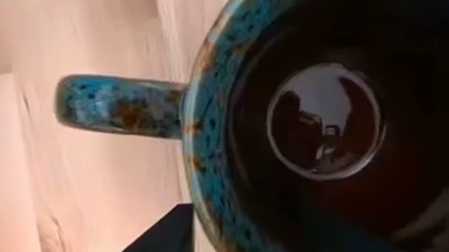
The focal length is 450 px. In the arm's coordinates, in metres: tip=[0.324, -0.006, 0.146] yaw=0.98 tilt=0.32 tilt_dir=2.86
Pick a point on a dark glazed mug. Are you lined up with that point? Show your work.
Dark glazed mug: pixel (420, 99)
Going straight down, the gripper lands at: (252, 205)
Error right in the image ≈ 0.061 m
Error up in the image ≈ 0.031 m
Image right, in the arm's axes = (cos(yaw), sin(yaw)) = (cos(0.98), sin(0.98)) = (0.557, 0.830)
Image up, in the arm's axes = (-sin(yaw), cos(yaw)) = (-0.830, 0.557)
Move = error right · image right + error up · image up = 0.061 · (0.557, 0.830) + 0.031 · (-0.830, 0.557) = (0.008, 0.068) m
Target = tip + move = (0.324, -0.006) + (0.008, 0.068) = (0.332, 0.062) m
Length of the move = √(0.008² + 0.068²) = 0.068 m
Lined up (within 0.02 m)? 0.068 ≥ 0.02, so no
